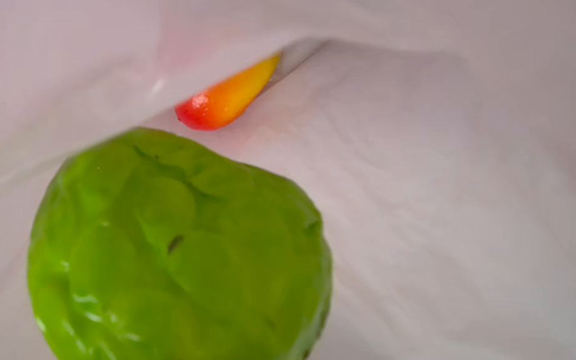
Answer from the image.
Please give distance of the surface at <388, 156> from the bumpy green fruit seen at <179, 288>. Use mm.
200 mm
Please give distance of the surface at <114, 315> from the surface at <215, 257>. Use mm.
20 mm
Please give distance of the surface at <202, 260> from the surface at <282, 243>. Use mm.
17 mm
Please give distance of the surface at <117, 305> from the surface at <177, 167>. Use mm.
27 mm
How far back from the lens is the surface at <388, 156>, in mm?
255 mm
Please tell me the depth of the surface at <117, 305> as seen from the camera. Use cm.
6.7 cm
